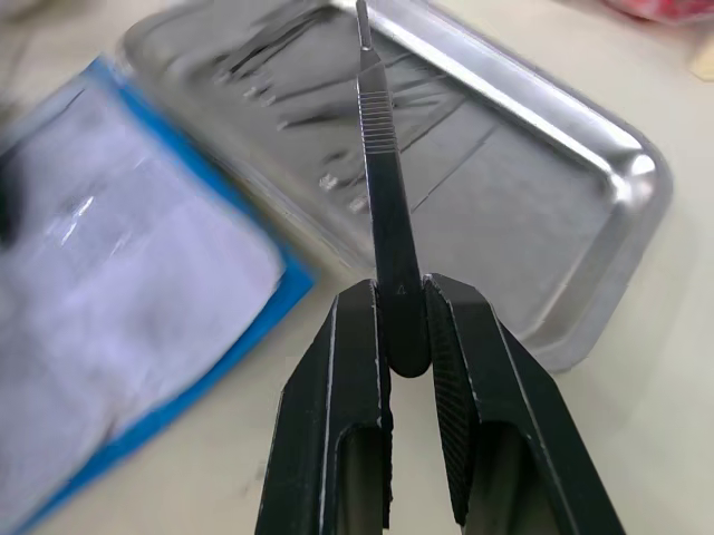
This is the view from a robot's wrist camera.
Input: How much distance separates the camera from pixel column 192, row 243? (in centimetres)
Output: ~19.6 cm
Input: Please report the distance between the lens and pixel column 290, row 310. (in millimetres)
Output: ~198 mm
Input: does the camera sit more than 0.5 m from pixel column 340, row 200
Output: no
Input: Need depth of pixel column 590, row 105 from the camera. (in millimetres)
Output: ~263 mm
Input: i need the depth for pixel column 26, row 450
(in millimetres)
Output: ~155 mm
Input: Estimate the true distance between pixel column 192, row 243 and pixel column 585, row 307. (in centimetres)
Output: ~19.5 cm
